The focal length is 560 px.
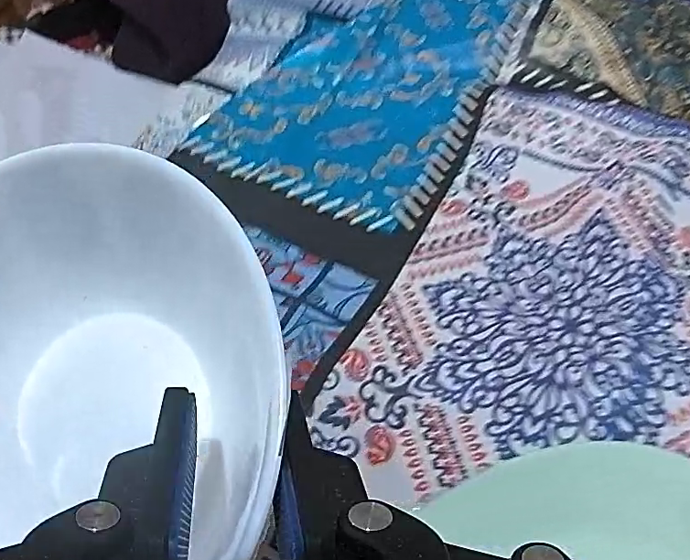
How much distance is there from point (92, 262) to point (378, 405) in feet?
0.429

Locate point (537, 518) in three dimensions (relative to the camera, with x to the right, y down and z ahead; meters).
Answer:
(0.067, 0.077, 0.170)

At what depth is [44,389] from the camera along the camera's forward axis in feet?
0.497

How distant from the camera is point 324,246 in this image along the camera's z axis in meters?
0.286

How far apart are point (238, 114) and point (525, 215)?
184 millimetres

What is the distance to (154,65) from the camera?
20.61 inches

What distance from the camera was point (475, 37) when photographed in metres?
0.359

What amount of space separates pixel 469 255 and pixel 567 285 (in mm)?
52

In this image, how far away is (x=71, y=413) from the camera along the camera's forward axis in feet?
0.487

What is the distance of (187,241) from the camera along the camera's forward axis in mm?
136

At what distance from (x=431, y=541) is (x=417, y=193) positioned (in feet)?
0.795

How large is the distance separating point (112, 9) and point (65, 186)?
0.517 metres

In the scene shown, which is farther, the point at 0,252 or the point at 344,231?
the point at 344,231

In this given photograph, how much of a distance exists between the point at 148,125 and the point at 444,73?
28.4cm

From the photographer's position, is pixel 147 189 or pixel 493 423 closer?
pixel 147 189

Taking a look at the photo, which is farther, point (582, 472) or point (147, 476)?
point (582, 472)

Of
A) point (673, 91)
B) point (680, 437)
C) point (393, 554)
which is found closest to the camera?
point (393, 554)

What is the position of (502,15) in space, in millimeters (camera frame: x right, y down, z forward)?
(120, -184, 362)

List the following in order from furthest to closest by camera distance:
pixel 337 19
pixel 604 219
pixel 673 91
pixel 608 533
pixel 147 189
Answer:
pixel 337 19 > pixel 673 91 > pixel 604 219 > pixel 608 533 > pixel 147 189

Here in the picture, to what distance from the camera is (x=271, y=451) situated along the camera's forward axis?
0.331 feet

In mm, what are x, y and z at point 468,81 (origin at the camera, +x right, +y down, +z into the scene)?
(83, -125, 343)

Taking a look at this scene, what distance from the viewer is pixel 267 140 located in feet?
1.094

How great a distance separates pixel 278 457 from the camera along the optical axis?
100 millimetres
